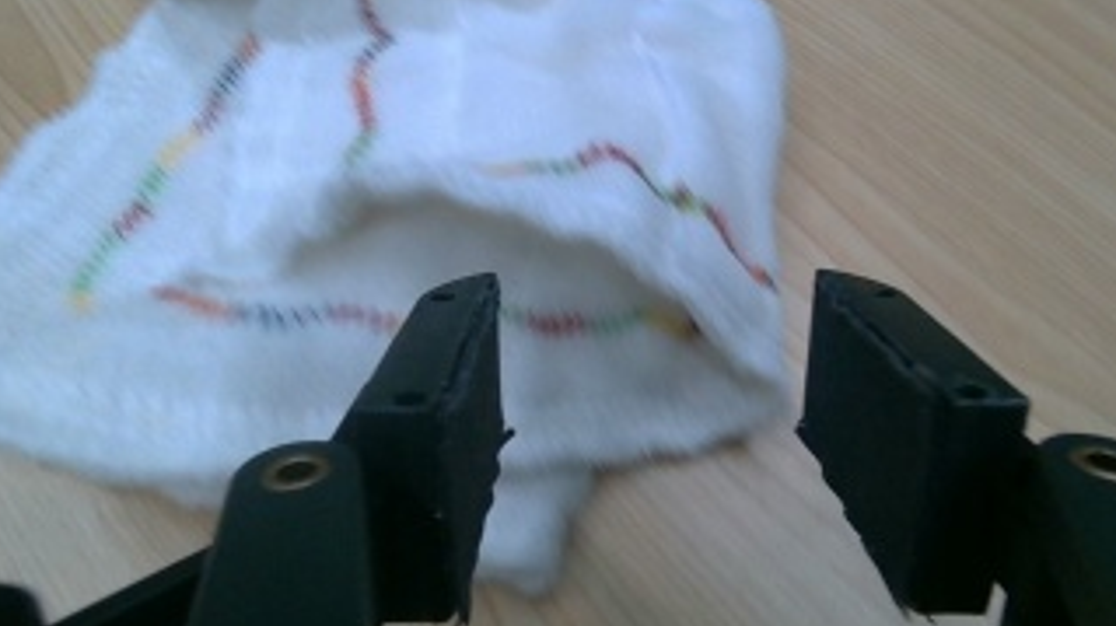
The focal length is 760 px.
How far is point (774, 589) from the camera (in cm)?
14.4
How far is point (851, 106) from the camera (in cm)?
20.9
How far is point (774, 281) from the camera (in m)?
0.175
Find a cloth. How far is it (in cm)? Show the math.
Location: (379, 208)
Endpoints: (70, 106), (781, 304)
Size in the image = √((781 - 70)² + (304 - 106)²) = 738 px
Real size ≈ 17.4 cm
Distance from the camera = focal length × real size / size in the image = 760 × 17.4 / 738 = 17.9 cm
